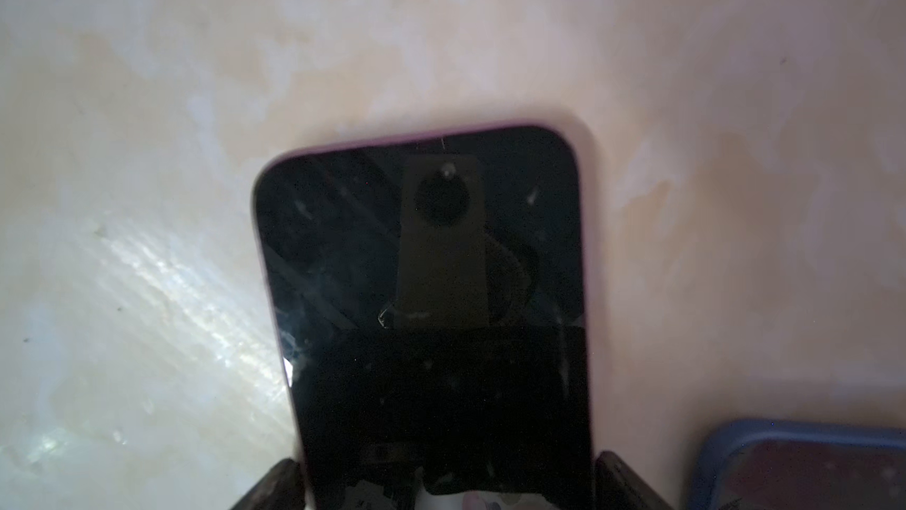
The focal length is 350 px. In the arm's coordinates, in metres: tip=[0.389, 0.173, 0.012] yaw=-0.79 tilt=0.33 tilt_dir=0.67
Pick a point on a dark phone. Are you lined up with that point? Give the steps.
Dark phone: at (423, 241)
Spot straight below the gripper: (440, 474)
Gap right in the picture ≈ -0.005 m
Gap up in the picture ≈ 0.058 m
Picture right, in the arm's axes = (cos(yaw), sin(yaw)) = (cos(-0.79), sin(-0.79)) = (0.704, -0.710)
Picture up, in the arm's axes = (-sin(yaw), cos(yaw)) = (0.710, 0.704)
Move = gap right × picture right + gap up × picture up = -0.005 × (0.704, -0.710) + 0.058 × (0.710, 0.704) = (0.038, 0.044) m
Goal = tip + move = (0.389, 0.173) + (0.038, 0.044) = (0.427, 0.217) m
Distance to move = √(0.038² + 0.044²) = 0.058 m
Lined up (within 0.02 m)? 0.058 ≥ 0.02, so no
